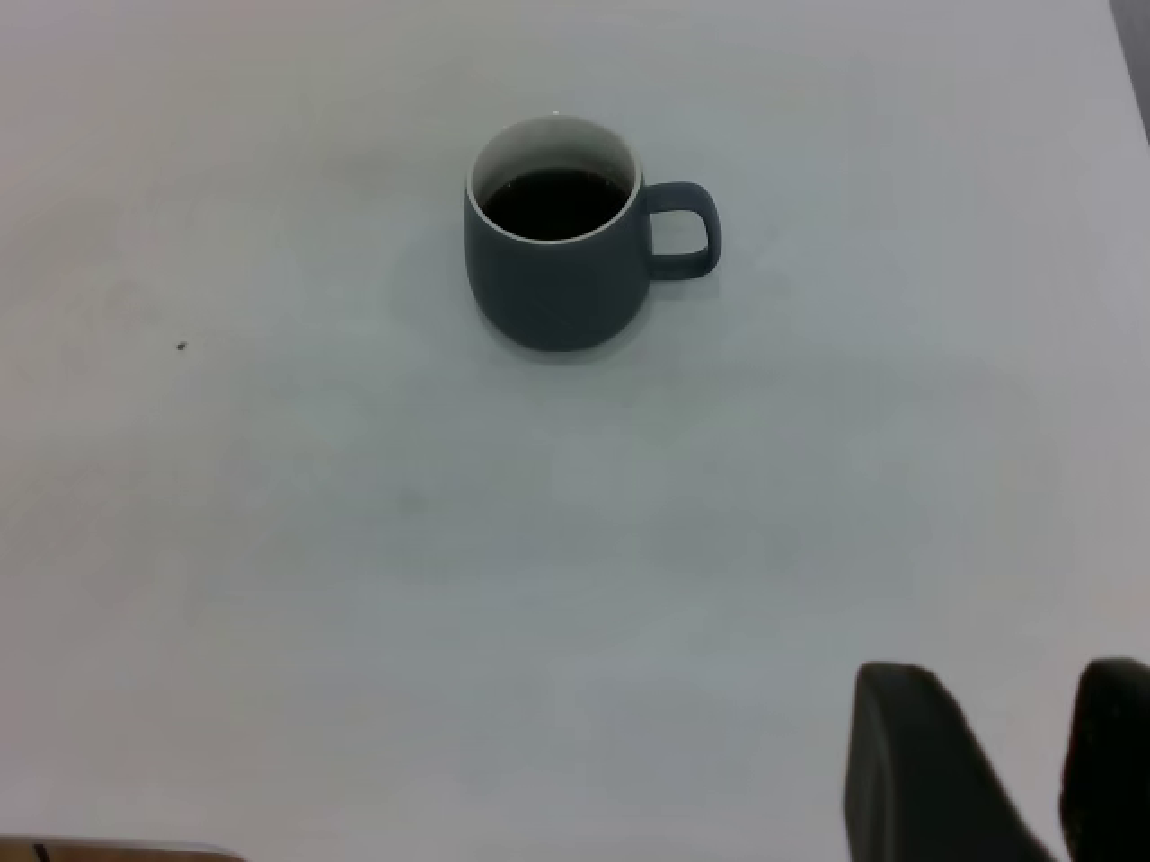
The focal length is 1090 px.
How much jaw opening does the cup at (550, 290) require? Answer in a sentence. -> In reality, the cup at (550, 290) is 10.5cm wide.
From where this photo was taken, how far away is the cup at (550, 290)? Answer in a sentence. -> The cup at (550, 290) has a depth from the camera of 51.8cm.
